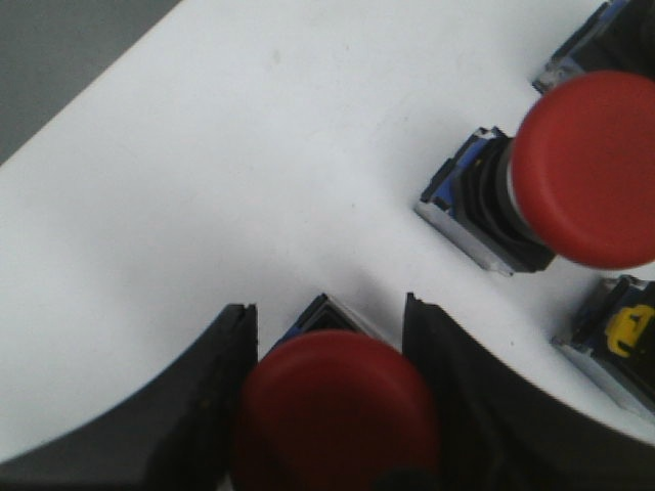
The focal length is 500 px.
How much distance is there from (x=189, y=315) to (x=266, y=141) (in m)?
0.062

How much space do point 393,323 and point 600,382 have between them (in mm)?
66

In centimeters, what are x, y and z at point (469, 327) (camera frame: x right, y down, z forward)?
(4.7, 3.5, 16.8)

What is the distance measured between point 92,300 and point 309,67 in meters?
0.104

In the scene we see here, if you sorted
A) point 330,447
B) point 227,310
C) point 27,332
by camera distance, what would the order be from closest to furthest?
point 330,447 < point 227,310 < point 27,332

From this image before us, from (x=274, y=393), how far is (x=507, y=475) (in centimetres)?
4.1

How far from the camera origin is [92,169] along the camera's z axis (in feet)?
0.538

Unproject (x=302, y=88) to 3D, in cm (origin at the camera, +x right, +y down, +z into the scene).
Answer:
(-0.9, -4.6, 17.1)

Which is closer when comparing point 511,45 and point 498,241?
point 498,241

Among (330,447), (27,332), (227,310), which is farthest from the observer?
(27,332)

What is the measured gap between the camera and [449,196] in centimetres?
14.5

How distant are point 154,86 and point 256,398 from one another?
0.382ft

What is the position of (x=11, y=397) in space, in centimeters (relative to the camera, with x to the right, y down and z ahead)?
(-9.8, 5.4, 15.6)

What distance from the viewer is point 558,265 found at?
17.1cm

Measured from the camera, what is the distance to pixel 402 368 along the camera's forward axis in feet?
0.302

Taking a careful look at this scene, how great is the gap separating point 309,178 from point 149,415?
0.107 meters

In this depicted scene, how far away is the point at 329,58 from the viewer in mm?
172

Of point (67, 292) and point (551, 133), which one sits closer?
point (551, 133)

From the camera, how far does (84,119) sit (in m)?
0.165

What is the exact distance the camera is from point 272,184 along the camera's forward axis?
0.167 metres

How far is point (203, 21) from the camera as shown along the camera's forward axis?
0.171m

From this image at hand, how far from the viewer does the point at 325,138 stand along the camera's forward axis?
170mm

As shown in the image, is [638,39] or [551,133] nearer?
[551,133]
